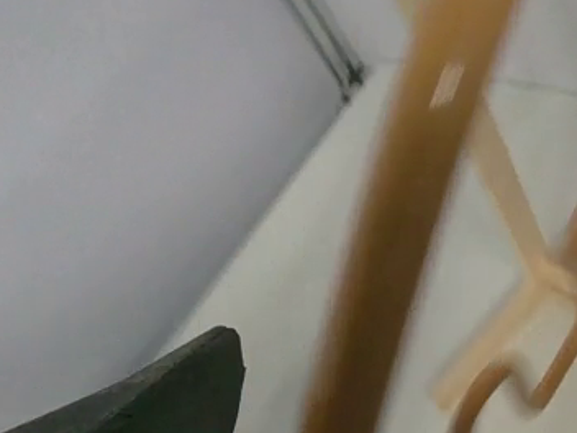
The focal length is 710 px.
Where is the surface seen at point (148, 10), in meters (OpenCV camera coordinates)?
(-0.129, -0.200, 0.752)

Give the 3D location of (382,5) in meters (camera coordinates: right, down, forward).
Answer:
(0.105, -0.229, 0.781)

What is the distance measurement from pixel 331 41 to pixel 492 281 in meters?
0.414

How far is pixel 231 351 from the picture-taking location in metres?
0.145

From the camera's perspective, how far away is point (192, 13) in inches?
30.79

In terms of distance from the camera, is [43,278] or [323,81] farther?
[323,81]

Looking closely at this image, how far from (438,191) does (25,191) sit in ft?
2.261

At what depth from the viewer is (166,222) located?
82.9 centimetres

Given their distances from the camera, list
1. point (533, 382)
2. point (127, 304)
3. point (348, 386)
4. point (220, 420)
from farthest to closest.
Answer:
point (127, 304) > point (533, 382) > point (220, 420) > point (348, 386)

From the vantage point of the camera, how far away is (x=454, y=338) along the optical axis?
58.7 centimetres

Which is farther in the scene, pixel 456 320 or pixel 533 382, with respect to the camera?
pixel 456 320

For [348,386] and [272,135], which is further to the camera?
[272,135]

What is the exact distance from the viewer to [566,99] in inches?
26.57

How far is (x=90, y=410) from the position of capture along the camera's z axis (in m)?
0.105

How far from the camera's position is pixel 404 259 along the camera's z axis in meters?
0.085

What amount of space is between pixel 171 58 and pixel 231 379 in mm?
673

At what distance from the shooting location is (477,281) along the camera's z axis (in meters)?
0.608

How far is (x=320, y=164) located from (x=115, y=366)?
316 millimetres

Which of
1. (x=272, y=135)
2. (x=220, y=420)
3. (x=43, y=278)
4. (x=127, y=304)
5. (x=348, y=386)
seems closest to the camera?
(x=348, y=386)

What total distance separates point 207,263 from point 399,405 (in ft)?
1.201

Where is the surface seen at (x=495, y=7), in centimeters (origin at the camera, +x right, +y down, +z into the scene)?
(2.5, -2.5, 8.2)

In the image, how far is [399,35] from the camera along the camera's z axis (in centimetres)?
80.4
